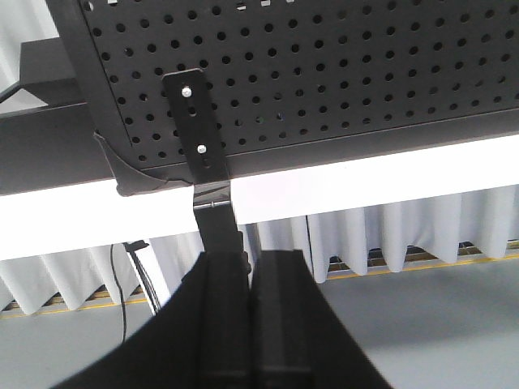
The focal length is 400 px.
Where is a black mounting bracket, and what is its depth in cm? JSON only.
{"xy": [184, 87], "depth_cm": 28.8}
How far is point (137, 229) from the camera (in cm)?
32.8
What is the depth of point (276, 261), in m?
0.11
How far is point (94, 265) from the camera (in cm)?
136.8
